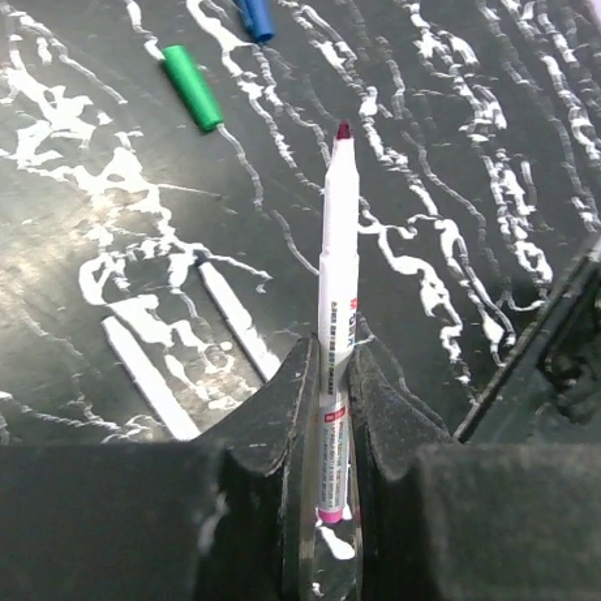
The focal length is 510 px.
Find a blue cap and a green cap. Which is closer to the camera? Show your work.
Blue cap: pixel (254, 7), depth ≈ 28.0 cm
Green cap: pixel (190, 85), depth ≈ 25.3 cm
Comparison: 25.3 < 28.0
Closer: green cap
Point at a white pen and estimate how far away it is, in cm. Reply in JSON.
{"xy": [338, 275], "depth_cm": 12.8}
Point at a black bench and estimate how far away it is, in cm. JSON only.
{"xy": [51, 224], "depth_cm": 22.0}
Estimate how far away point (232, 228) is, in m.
0.265
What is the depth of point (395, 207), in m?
0.328
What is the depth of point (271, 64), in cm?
29.2
